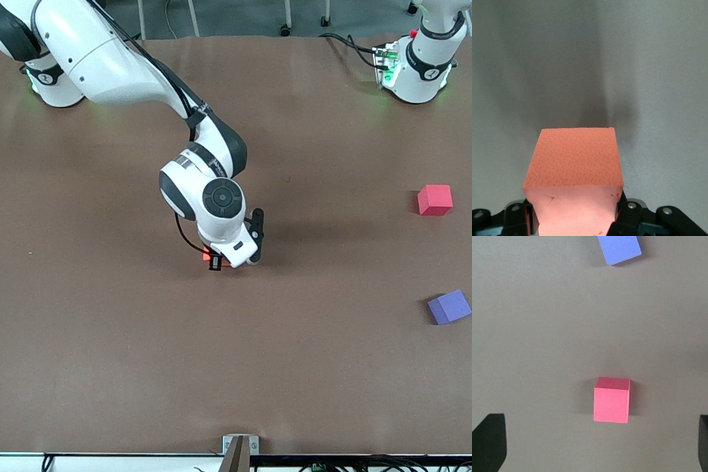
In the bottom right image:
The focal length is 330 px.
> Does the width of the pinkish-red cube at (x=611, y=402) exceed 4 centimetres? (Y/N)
Y
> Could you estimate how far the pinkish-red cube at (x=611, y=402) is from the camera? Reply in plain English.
57.5 centimetres or so.
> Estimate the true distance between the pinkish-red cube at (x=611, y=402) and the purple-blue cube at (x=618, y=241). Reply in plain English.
Looks like 27.7 centimetres.
